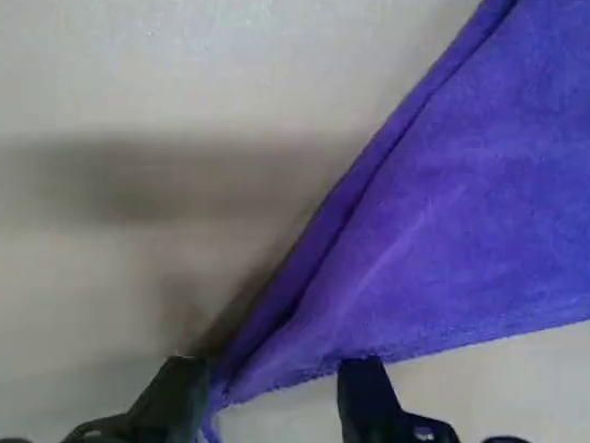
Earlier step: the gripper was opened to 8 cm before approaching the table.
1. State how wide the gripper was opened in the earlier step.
8 cm
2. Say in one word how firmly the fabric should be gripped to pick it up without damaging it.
Gently
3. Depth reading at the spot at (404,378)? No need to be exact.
18cm
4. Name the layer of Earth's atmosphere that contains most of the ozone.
The stratosphere
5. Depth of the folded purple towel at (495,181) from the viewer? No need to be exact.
15cm
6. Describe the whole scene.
A soft purple cloth lies across a pale, plain surface, with one edge folded over and its shape narrowing to a corner at the lower left. Two dark gripper fingers reach in from the bottom edge, close to that corner. Blurry shadows fall across the surface on the left.
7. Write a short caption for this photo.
Purple cloth at the gripper's fingertips
